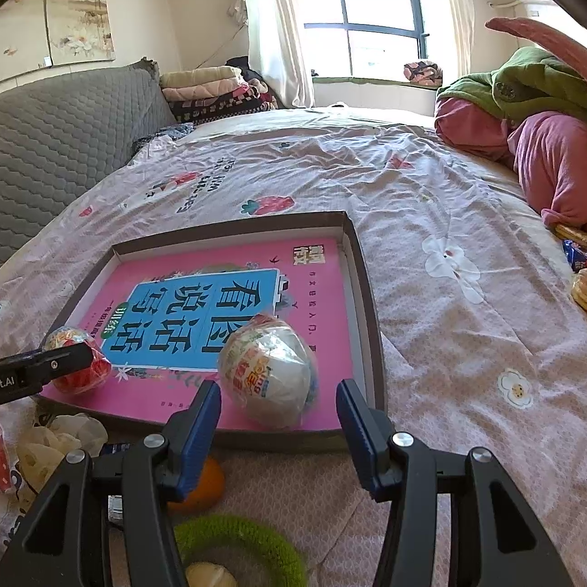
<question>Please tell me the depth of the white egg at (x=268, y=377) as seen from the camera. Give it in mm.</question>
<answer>121</answer>
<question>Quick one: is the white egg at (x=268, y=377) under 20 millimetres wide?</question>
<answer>No.</answer>
